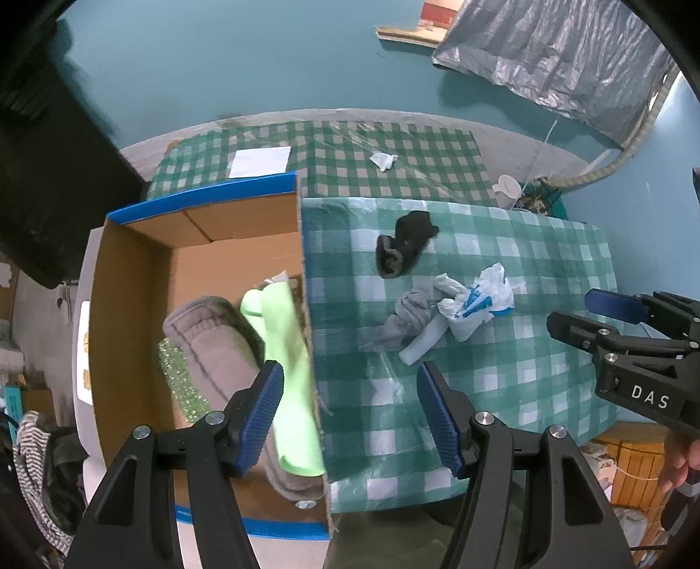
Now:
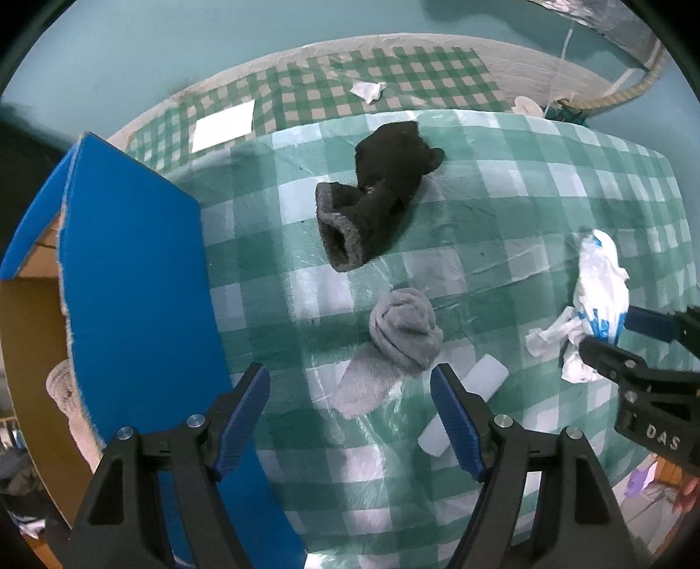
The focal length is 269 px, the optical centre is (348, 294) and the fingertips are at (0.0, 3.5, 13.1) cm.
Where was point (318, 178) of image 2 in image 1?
[373, 231]
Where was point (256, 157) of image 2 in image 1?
[337, 210]
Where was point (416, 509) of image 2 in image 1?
[412, 433]
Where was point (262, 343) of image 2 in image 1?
[332, 312]
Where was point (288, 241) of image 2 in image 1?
[355, 261]
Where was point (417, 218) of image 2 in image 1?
[421, 259]
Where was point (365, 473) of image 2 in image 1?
[382, 399]
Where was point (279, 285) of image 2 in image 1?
[347, 282]
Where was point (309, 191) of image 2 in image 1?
[368, 237]
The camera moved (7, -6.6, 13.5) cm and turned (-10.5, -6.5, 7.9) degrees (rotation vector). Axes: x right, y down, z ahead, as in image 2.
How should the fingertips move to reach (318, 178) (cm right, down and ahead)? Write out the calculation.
Same point in image 1: (373, 231)
Lens distortion: small
Corrected for the turn = (373, 231) rotated by (10.5, 6.5, -7.9) degrees = (394, 169)
Shift in x = 394 - 318 = 76 px
Pixels from centre = 394 - 348 = 46 px
Depth = (focal length * move right - pixels from centre * move ahead) / shift = (269 * 7 - 46 * 13.5) / 76 = (1883 - 621) / 76 = 1262 / 76 = 16.6 cm
Right of the camera ≈ -2.0 cm
Down from the camera ≈ -7.7 cm
Offset = (right, down, depth) - fingertips = (-2.0, -7.7, 16.6) - (0.0, 3.5, 13.1) = (-2.0, -11.2, 3.5) cm
Is that point where the fingertips would close? no
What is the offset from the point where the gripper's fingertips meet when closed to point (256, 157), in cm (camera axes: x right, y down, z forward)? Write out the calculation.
Same point in image 1: (337, 210)
Lens distortion: too large to triangulate
Depth by eye ≈ 16.7 cm
Right of the camera ≈ -6.6 cm
Down from the camera ≈ -9.9 cm
Offset = (right, down, depth) - fingertips = (-6.6, -9.9, 16.7) - (0.0, 3.5, 13.1) = (-6.6, -13.4, 3.6) cm
Is that point where the fingertips would close? no
